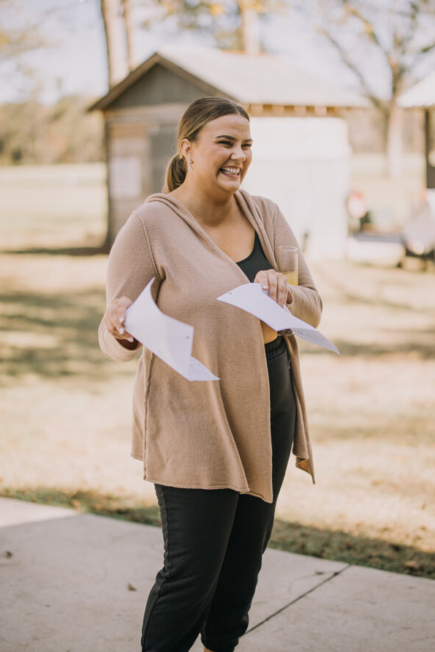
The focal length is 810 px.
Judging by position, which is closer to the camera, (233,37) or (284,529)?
(284,529)

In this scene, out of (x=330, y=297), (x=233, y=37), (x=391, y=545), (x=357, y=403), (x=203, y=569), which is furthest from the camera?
(x=233, y=37)

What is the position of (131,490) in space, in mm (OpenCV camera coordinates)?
(-555, 1070, 5266)

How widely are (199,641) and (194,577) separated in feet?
3.55

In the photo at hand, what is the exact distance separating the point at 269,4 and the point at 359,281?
4.86m

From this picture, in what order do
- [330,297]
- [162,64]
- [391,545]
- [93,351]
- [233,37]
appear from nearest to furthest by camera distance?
[391,545]
[93,351]
[330,297]
[162,64]
[233,37]

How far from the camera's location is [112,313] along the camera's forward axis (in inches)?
96.1

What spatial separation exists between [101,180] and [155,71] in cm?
4512

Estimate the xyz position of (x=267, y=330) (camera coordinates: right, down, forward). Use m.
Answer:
(0.17, 0.02, 2.69)

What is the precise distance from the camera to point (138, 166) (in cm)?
1877

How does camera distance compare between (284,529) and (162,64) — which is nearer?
(284,529)

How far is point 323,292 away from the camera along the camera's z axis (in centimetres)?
1355

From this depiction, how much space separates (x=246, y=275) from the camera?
270 cm

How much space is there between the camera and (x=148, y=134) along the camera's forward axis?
18.5 m

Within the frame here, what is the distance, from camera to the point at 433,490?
4.98 m

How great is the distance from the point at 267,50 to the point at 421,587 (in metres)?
47.3

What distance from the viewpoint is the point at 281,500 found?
503 cm

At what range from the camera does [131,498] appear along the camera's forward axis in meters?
5.14

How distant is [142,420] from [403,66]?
4346 cm

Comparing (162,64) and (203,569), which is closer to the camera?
(203,569)

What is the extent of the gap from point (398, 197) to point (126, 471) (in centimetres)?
3231

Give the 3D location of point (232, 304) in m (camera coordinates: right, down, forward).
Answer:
(0.04, -0.06, 2.43)

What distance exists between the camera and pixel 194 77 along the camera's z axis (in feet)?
55.7
